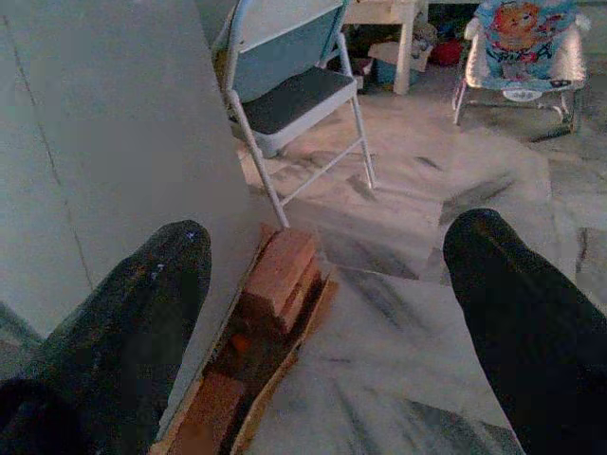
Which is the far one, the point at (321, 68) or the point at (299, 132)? Farther: the point at (321, 68)
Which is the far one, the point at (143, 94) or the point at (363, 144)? Farther: the point at (363, 144)
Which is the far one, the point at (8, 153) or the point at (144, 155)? Farther: the point at (144, 155)
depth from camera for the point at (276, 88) It's roughly 102.1 centimeters from the lens.
